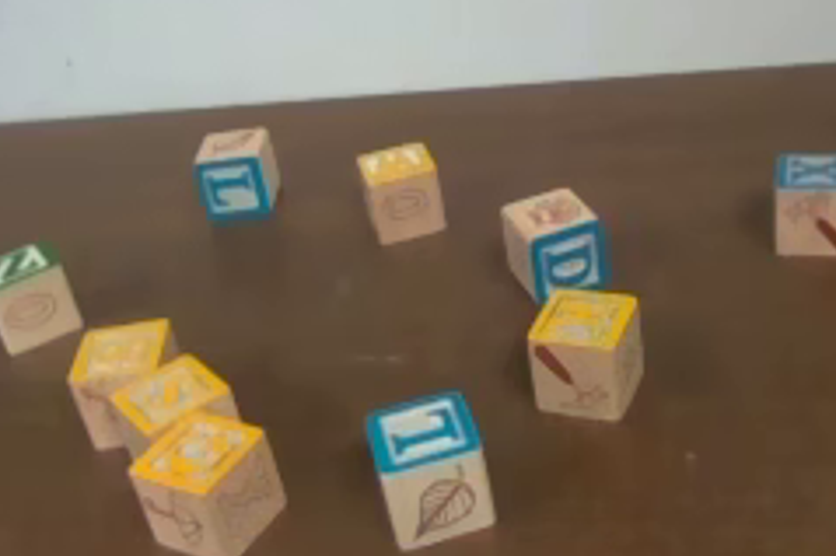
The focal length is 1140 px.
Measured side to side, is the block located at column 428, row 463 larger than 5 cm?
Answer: No.
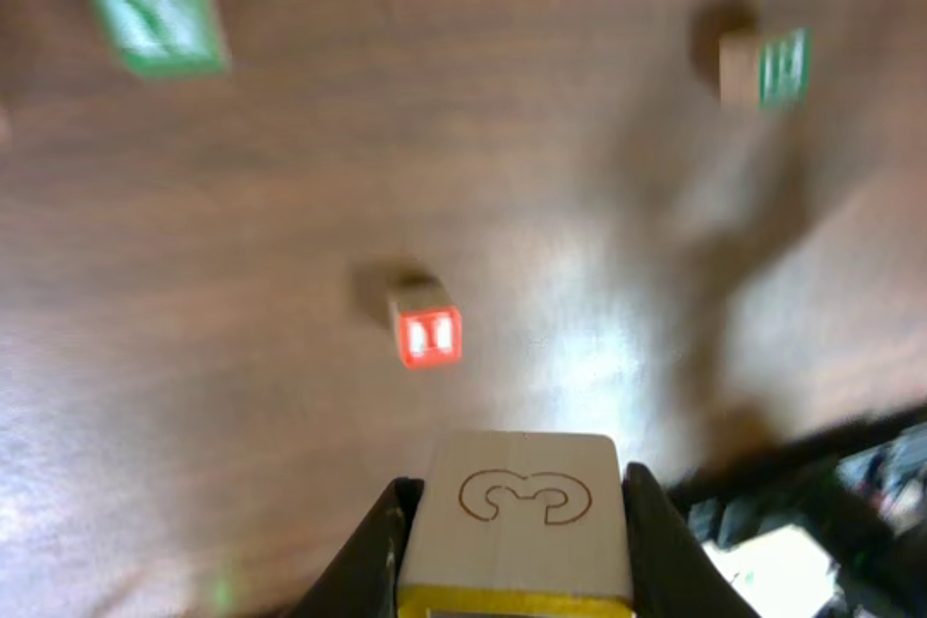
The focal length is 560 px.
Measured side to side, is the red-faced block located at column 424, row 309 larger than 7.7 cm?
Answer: No.
